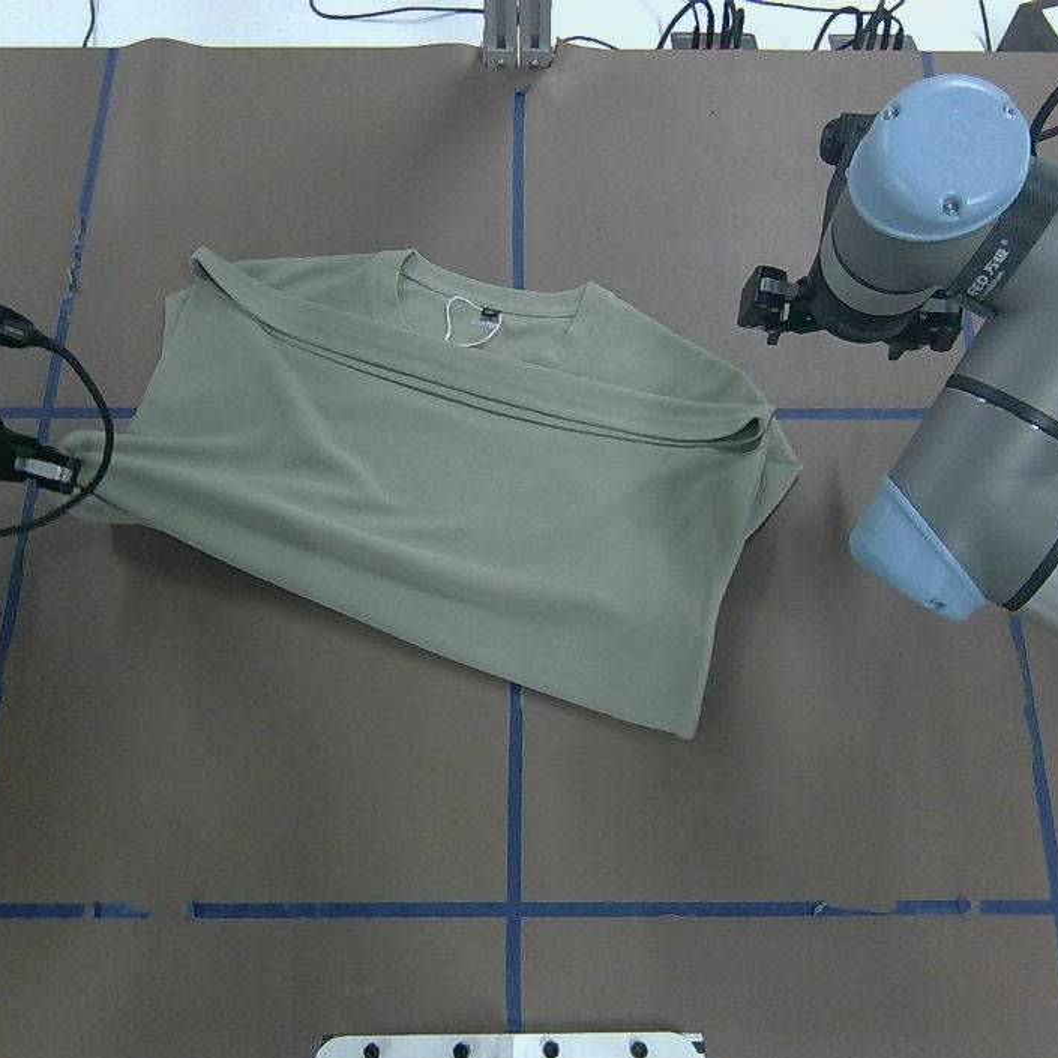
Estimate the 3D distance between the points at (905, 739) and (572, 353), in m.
0.416
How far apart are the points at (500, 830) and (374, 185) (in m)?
0.598
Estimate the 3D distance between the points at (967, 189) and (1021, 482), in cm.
14.3
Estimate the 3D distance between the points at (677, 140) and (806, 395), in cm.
29.3
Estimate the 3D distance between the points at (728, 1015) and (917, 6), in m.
1.096
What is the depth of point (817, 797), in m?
0.789
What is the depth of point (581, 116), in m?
1.019
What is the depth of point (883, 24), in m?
1.129
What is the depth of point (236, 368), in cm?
90.1
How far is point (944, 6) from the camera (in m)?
1.206
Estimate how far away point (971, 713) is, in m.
0.816
